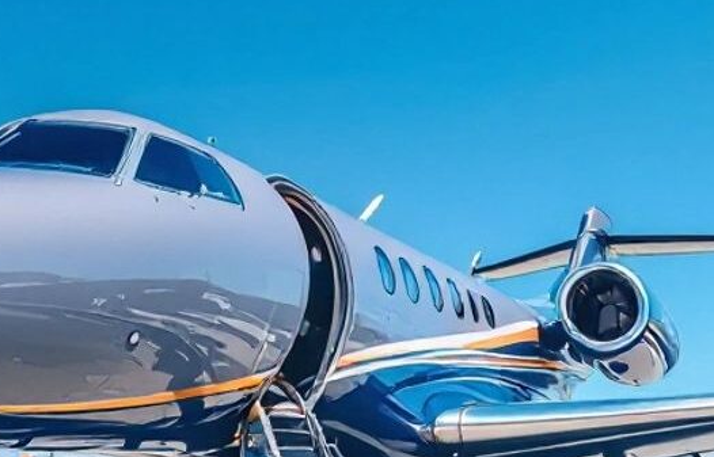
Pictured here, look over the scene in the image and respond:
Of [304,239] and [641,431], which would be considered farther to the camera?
[641,431]

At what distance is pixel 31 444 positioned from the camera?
8.12 m

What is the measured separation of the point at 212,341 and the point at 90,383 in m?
1.20

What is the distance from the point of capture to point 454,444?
12169 millimetres

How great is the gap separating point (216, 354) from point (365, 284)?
330cm

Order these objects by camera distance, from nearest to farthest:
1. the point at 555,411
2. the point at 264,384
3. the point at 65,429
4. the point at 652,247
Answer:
the point at 65,429
the point at 264,384
the point at 555,411
the point at 652,247

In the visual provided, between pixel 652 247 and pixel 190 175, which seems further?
pixel 652 247

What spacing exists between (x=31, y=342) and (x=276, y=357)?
9.54 feet

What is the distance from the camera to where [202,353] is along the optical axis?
8.23 meters

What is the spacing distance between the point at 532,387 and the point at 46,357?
10468mm

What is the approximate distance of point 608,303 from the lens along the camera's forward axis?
17.6 m

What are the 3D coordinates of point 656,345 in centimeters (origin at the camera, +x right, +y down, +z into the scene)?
(455, 177, 1687)

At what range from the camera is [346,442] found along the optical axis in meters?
11.6

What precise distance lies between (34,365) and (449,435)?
628 cm

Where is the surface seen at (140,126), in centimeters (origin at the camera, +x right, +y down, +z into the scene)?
(-167, -78, 832)

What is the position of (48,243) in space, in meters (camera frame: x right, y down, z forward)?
(-1.92, 0.09, 6.72)

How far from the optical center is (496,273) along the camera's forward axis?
76.2 ft

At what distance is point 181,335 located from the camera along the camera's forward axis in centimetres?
788

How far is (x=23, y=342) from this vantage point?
260 inches

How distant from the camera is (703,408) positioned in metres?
12.4

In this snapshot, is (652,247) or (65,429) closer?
(65,429)

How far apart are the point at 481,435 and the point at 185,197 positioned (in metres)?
5.29

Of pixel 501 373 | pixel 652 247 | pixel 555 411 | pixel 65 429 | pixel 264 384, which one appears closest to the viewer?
pixel 65 429
